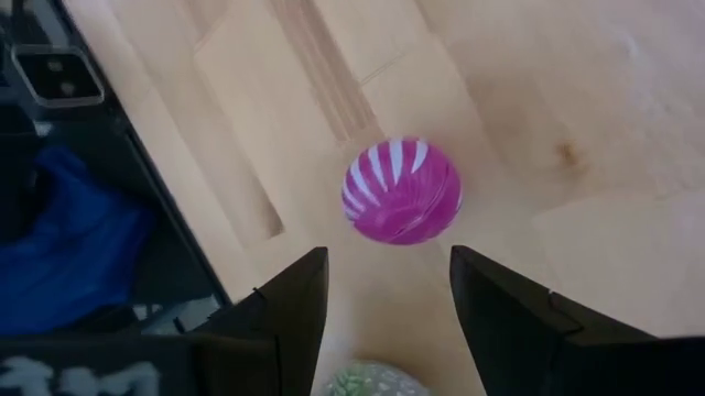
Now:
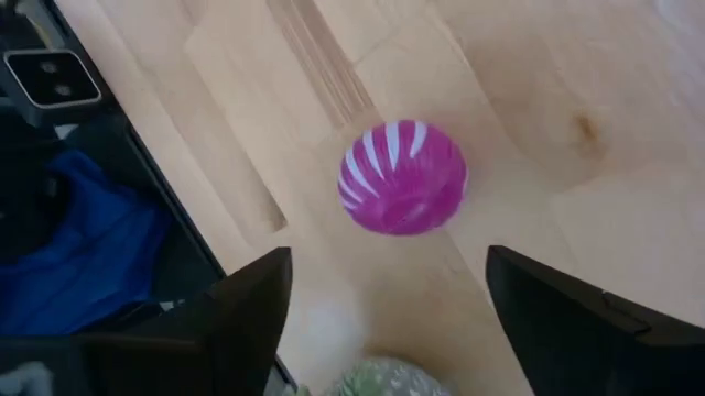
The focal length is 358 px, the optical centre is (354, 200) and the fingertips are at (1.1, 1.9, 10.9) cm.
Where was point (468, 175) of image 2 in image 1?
[462, 192]
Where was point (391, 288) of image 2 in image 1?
[382, 295]
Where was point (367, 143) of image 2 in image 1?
[373, 158]
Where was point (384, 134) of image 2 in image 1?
[389, 151]
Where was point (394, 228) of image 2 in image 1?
[393, 237]
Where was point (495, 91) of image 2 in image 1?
[489, 118]
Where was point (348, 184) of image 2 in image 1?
[353, 194]
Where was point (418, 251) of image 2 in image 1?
[410, 260]
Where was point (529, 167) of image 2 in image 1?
[516, 187]
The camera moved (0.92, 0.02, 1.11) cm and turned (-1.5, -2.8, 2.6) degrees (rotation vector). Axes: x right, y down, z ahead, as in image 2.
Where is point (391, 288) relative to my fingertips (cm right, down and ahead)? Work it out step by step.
Same point in image 1: (382, 295)
Lens distortion: small
Without the rotation = (382, 295) rotated by (1.5, 2.8, -2.6) degrees = (404, 284)
Disparity in x = 404 - 391 = 13 px
Pixels from centre = 404 - 354 = 50 px
Depth = (focal length · move right - pixels from centre · move ahead) / disparity = (358 · 0.92 - 50 · 1.11) / 13 = (329.36 - 55.5) / 13 = 273.86 / 13 = 21.1 cm
Right of the camera = (x - centre x) · depth / focal length = (391 - 354) · 21.1 / 358 = 2.2 cm
Down from the camera = (y - centre y) · depth / focal length = (288 - 200) · 21.1 / 358 = 5.2 cm
From the fingertips = (right, down, depth) - fingertips = (2.2, 5.2, 21.1) - (1.1, 1.9, 10.9) = (1.1, 3.3, 10.2) cm
Is that point where the fingertips would close? no
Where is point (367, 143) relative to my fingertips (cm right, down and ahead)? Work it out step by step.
Same point in image 1: (373, 158)
Lens distortion: small
Without the rotation = (373, 158) rotated by (1.5, 2.8, -2.6) degrees = (389, 147)
Disparity in x = 389 - 367 = 22 px
Pixels from centre = 389 - 354 = 35 px
Depth = (focal length · move right - pixels from centre · move ahead) / disparity = (358 · 0.92 - 35 · 1.11) / 22 = (329.36 - 38.85) / 22 = 290.51 / 22 = 13.2 cm
Right of the camera = (x - centre x) · depth / focal length = (367 - 354) · 13.2 / 358 = 0.5 cm
Down from the camera = (y - centre y) · depth / focal length = (143 - 200) · 13.2 / 358 = -2.1 cm
From the fingertips = (right, down, depth) - fingertips = (0.5, -2.1, 13.2) - (1.1, 1.9, 10.9) = (-0.6, -4.0, 2.3) cm
Is that point where the fingertips would close? no
